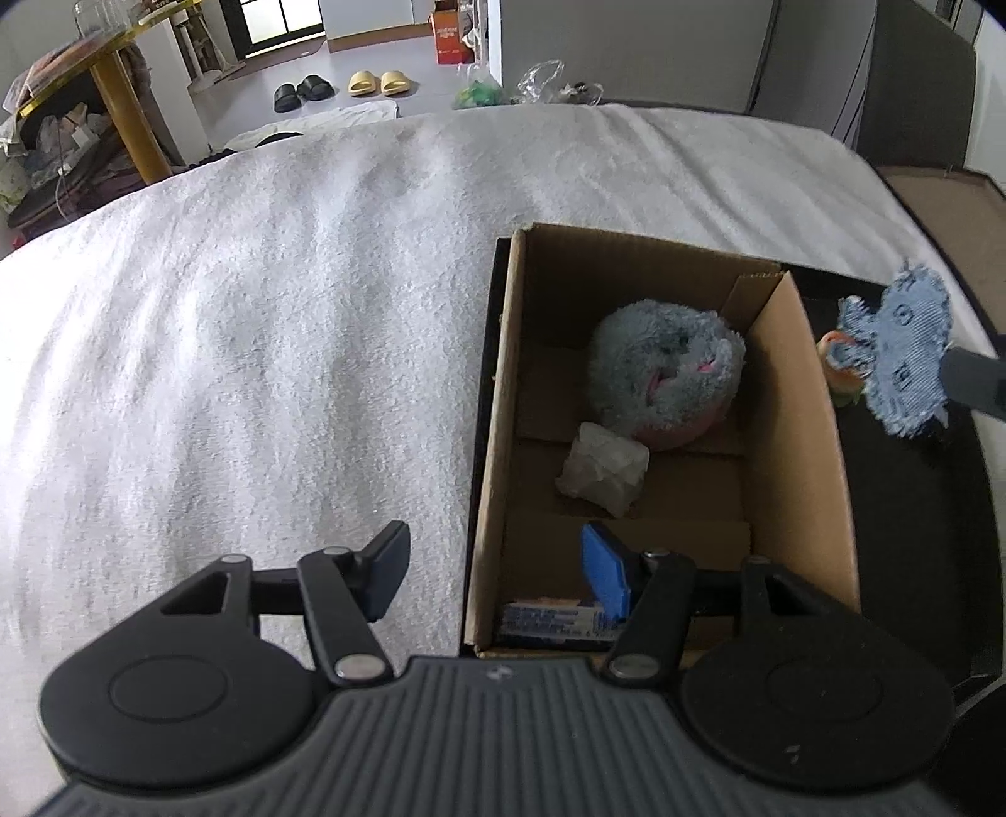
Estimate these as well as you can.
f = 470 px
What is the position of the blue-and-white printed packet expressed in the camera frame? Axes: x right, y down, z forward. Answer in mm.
(20, 73, 156)
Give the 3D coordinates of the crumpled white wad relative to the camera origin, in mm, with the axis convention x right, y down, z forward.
(47, 23, 202)
